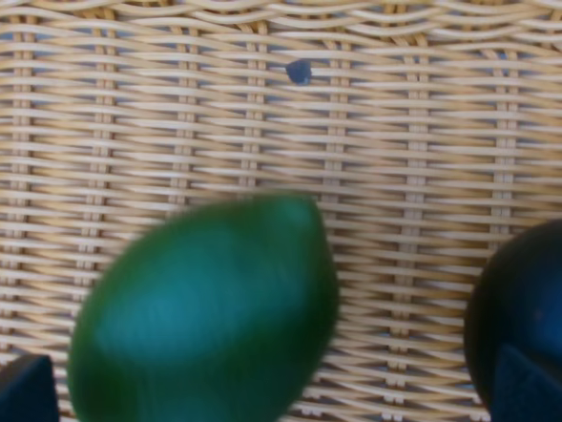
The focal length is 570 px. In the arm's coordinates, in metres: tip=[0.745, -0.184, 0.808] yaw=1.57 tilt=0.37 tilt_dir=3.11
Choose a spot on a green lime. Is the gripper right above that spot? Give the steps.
Green lime: at (204, 325)
Going straight down, the gripper lands at: (275, 368)
Offset right in the picture ≈ -0.016 m
Offset up in the picture ≈ 0.011 m
Picture right, in the arm's axes = (cos(yaw), sin(yaw)) = (cos(1.57), sin(1.57)) = (0.001, 1.000)
Picture up, in the arm's axes = (-sin(yaw), cos(yaw)) = (-1.000, 0.001)
Move = offset right × picture right + offset up × picture up = -0.016 × (0.001, 1.000) + 0.011 × (-1.000, 0.001) = (-0.011, -0.016) m
Target = tip + move = (0.745, -0.184) + (-0.011, -0.016) = (0.734, -0.200) m
Distance to move = √((-0.011)² + (-0.016)²) = 0.019 m
Lined up (within 0.02 m)? 0.019 < 0.02, so yes
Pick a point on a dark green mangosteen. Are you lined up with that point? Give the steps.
Dark green mangosteen: at (516, 315)
Going straight down, the gripper lands at: (275, 368)
Offset right in the picture ≈ 0.054 m
Offset up in the picture ≈ 0.012 m
Picture right, in the arm's axes = (cos(yaw), sin(yaw)) = (cos(1.57), sin(1.57)) = (0.001, 1.000)
Picture up, in the arm's axes = (-sin(yaw), cos(yaw)) = (-1.000, 0.001)
Move = offset right × picture right + offset up × picture up = 0.054 × (0.001, 1.000) + 0.012 × (-1.000, 0.001) = (-0.012, 0.054) m
Target = tip + move = (0.745, -0.184) + (-0.012, 0.054) = (0.733, -0.130) m
Distance to move = √((-0.012)² + 0.054²) = 0.055 m
Lined up (within 0.02 m)? 0.055 ≥ 0.02, so no
